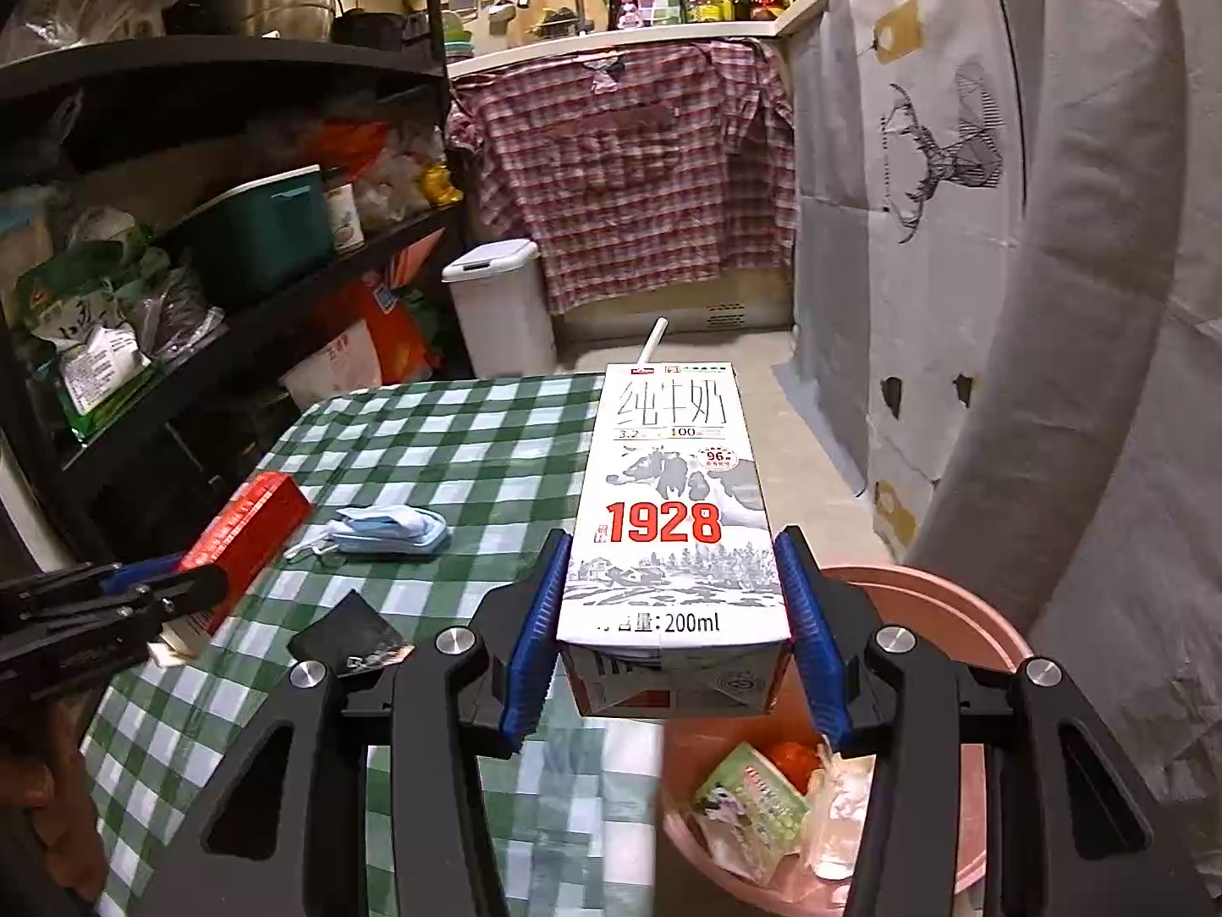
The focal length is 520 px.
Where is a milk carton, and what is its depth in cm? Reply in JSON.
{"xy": [672, 623], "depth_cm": 9.0}
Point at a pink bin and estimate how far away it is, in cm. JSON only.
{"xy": [935, 608], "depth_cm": 32.0}
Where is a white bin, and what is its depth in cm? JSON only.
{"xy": [493, 283], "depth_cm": 104.3}
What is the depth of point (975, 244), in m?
0.402
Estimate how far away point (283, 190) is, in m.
0.527
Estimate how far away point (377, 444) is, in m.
0.479
